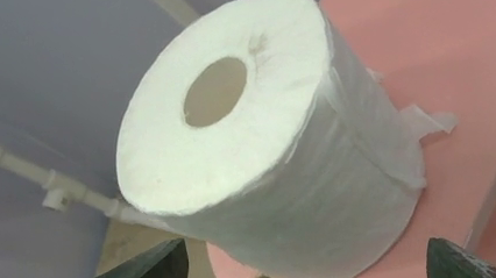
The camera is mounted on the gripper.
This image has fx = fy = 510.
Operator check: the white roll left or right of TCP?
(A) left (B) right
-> A
